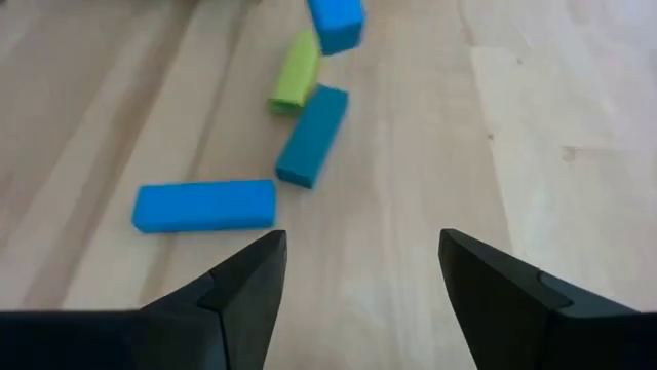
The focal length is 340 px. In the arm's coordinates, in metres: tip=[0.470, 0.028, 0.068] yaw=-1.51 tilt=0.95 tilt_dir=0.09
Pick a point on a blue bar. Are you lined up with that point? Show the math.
Blue bar: at (205, 206)
Spot straight below the gripper: (357, 302)
Error right in the image ≈ -0.080 m
Error up in the image ≈ 0.047 m
Image right, in the arm's axes = (cos(yaw), sin(yaw)) = (cos(-1.51), sin(-1.51)) = (0.061, -0.998)
Image up, in the arm's axes = (-sin(yaw), cos(yaw)) = (0.998, 0.061)
Move = error right * image right + error up * image up = -0.080 * (0.061, -0.998) + 0.047 * (0.998, 0.061) = (0.042, 0.083) m
Goal = tip + move = (0.470, 0.028) + (0.042, 0.083) = (0.512, 0.111) m
Distance to move = sqrt(0.042^2 + 0.083^2) = 0.093 m
Lined up (within 0.02 m)? 0.093 >= 0.02, so no
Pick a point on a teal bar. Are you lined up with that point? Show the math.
Teal bar: at (311, 134)
Spot straight below the gripper: (357, 302)
Error right in the image ≈ -0.025 m
Error up in the image ≈ 0.098 m
Image right, in the arm's axes = (cos(yaw), sin(yaw)) = (cos(-1.51), sin(-1.51)) = (0.061, -0.998)
Image up, in the arm's axes = (-sin(yaw), cos(yaw)) = (0.998, 0.061)
Move = error right * image right + error up * image up = -0.025 * (0.061, -0.998) + 0.098 * (0.998, 0.061) = (0.096, 0.031) m
Goal = tip + move = (0.470, 0.028) + (0.096, 0.031) = (0.566, 0.059) m
Distance to move = sqrt(0.096^2 + 0.031^2) = 0.101 m
Lined up (within 0.02 m)? 0.101 >= 0.02, so no
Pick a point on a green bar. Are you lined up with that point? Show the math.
Green bar: at (295, 70)
Spot straight below the gripper: (357, 302)
Error right in the image ≈ -0.038 m
Error up in the image ≈ 0.156 m
Image right, in the arm's axes = (cos(yaw), sin(yaw)) = (cos(-1.51), sin(-1.51)) = (0.061, -0.998)
Image up, in the arm's axes = (-sin(yaw), cos(yaw)) = (0.998, 0.061)
Move = error right * image right + error up * image up = -0.038 * (0.061, -0.998) + 0.156 * (0.998, 0.061) = (0.153, 0.047) m
Goal = tip + move = (0.470, 0.028) + (0.153, 0.047) = (0.623, 0.075) m
Distance to move = sqrt(0.153^2 + 0.047^2) = 0.160 m
Lined up (within 0.02 m)? 0.160 >= 0.02, so no
